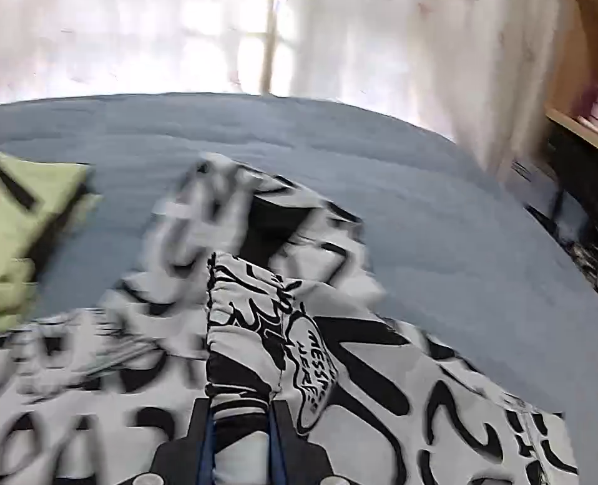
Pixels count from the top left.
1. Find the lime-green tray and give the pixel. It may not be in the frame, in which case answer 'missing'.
missing
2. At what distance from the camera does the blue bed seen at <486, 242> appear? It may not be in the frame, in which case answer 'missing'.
583 mm
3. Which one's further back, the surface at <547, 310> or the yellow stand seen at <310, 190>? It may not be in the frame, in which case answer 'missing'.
missing
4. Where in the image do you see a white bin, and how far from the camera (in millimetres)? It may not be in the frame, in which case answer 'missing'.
missing
